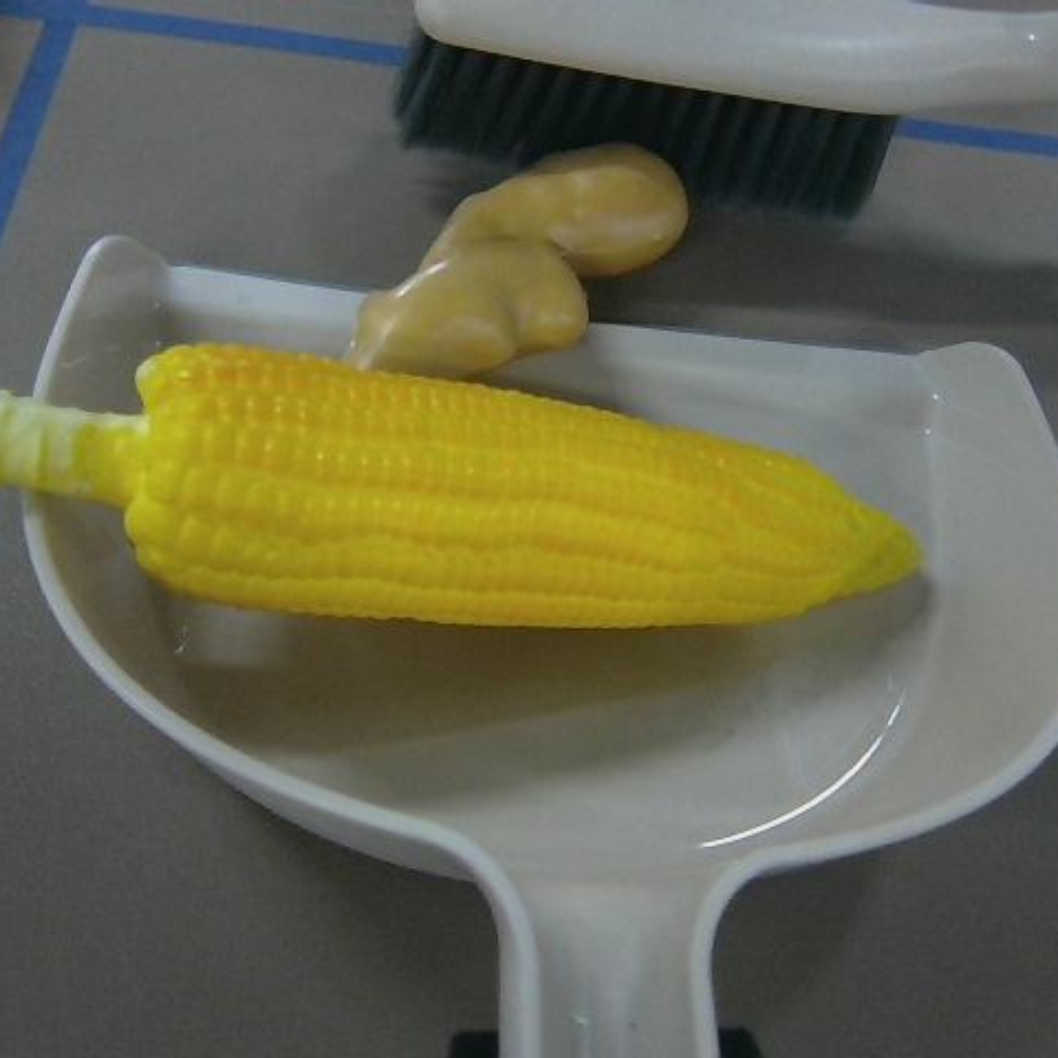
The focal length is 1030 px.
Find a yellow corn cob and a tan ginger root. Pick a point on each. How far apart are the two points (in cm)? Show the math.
Yellow corn cob: at (298, 483), depth ≈ 18.0 cm
Tan ginger root: at (494, 296), depth ≈ 24.6 cm
Difference across the image ≈ 5.8 cm
Depth difference = 24.6 - 18.0 = 6.6 cm
Distance = √(difference across the image² + depth difference²) = √(5.8² + 6.6²) = 8.8 cm
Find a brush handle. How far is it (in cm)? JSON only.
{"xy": [867, 56], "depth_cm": 24.7}
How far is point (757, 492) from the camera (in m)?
0.218
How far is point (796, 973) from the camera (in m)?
0.218
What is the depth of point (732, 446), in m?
0.227
